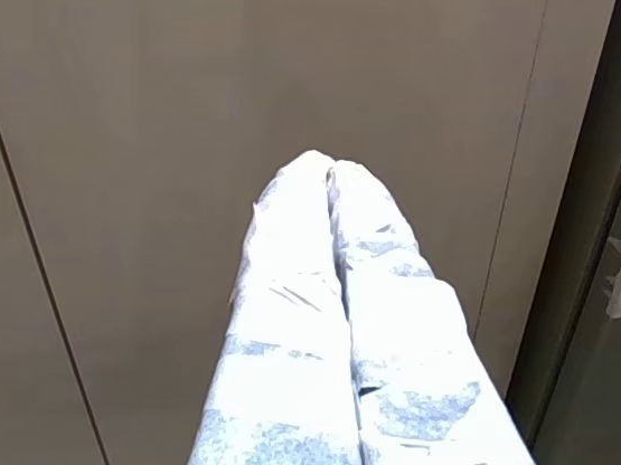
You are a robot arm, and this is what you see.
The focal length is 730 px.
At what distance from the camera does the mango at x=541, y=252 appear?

not in the image

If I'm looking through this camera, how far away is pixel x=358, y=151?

650 mm

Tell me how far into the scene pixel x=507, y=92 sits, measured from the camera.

650 mm

